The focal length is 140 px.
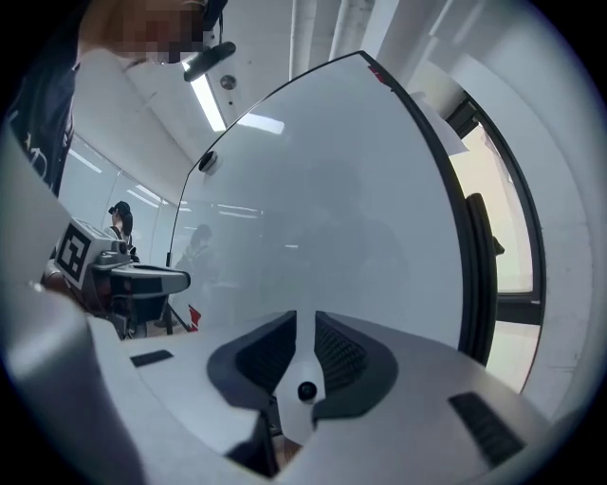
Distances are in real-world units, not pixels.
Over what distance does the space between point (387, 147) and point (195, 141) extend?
138.98 inches

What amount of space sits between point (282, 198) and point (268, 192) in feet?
0.14

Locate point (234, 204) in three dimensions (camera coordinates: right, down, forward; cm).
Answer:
(-18.0, -9.7, 33.5)

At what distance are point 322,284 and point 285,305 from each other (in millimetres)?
71

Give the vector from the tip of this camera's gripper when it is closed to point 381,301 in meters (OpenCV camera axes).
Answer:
(0.094, 0.015, 0.039)

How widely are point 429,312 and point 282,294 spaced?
0.20m

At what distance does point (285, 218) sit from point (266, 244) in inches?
2.39

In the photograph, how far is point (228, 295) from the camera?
0.955 feet

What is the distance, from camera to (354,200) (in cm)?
18.1

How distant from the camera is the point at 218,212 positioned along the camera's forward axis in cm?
37.9

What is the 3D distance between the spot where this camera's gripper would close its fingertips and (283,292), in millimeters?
116

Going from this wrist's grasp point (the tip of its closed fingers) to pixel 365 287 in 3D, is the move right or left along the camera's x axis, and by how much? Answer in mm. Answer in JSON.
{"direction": "right", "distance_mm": 78}

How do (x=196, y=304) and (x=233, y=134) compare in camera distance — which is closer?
(x=196, y=304)

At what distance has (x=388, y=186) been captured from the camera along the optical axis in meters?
0.16

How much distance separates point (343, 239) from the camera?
18.1 centimetres

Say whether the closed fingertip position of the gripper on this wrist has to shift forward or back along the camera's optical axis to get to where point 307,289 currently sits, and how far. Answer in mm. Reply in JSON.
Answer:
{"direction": "forward", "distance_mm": 89}

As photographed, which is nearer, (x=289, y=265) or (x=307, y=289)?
(x=307, y=289)

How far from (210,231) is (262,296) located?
0.965ft

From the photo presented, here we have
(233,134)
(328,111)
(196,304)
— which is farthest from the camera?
(233,134)

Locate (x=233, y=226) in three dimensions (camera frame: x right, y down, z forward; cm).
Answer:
(-17.0, -3.7, 31.8)

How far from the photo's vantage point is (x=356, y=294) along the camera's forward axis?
161mm

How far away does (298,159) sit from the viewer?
0.25 m

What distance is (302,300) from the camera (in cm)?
19.6

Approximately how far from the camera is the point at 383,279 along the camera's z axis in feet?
0.49

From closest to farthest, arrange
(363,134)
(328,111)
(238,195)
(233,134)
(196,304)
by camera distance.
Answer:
1. (363,134)
2. (328,111)
3. (238,195)
4. (196,304)
5. (233,134)

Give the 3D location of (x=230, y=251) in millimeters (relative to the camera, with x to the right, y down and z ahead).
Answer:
(-172, 21, 308)
